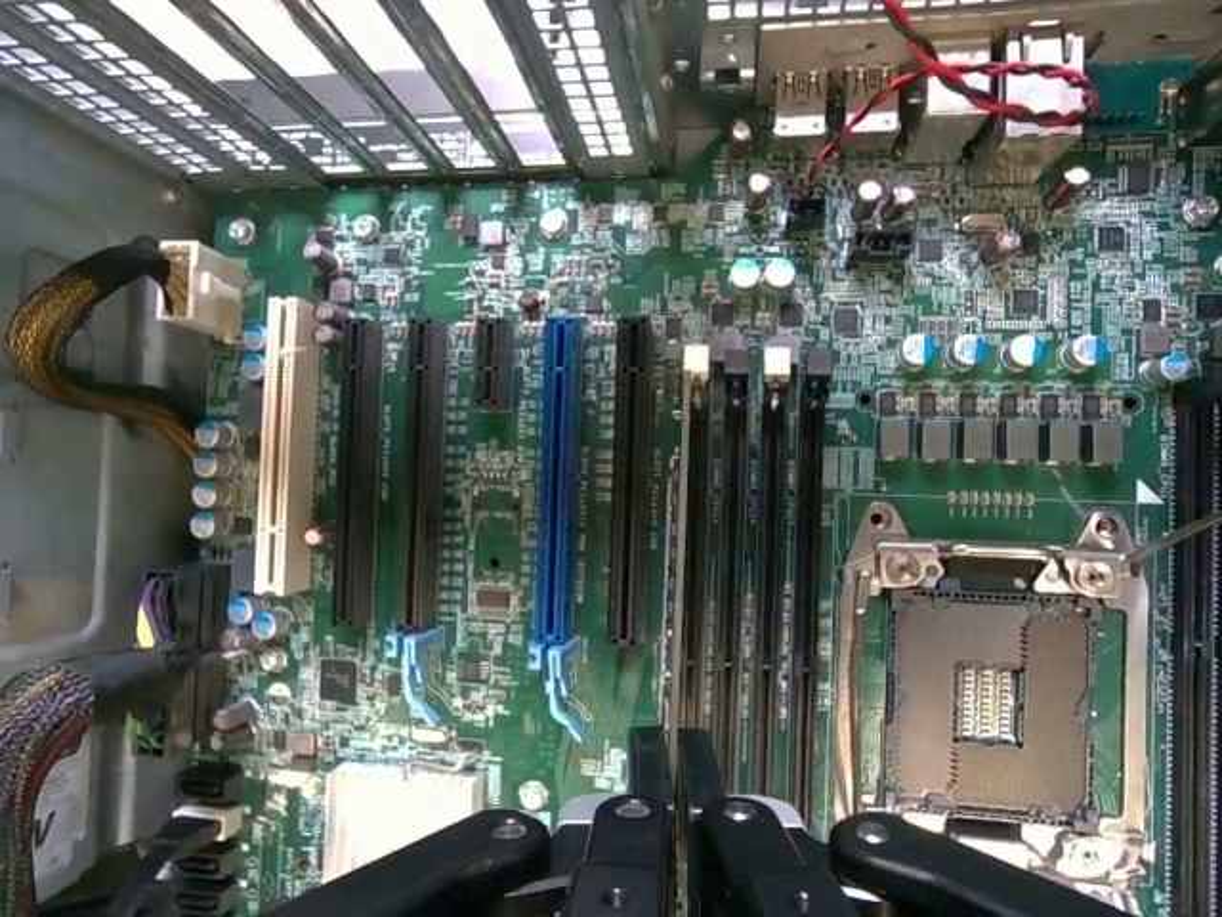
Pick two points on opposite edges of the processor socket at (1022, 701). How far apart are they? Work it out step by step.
True size ~ 8.0 cm
Endpoints: (836, 697), (1154, 704)
Size in pixels = sqrt((1154 - 836)**2 + (704 - 697)**2) = 318 px
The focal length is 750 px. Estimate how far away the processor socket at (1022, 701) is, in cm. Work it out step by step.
Depth = focal length * true size / size in pixels = 750 * 8.0 / 318 = 18.9 cm
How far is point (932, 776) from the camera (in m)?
0.197
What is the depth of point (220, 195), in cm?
23.6
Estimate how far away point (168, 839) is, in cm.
21.2
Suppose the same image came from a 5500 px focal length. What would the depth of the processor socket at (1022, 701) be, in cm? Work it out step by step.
Depth = focal length * true size / size in pixels = 5500 * 8.0 / 318 = 138.4 cm
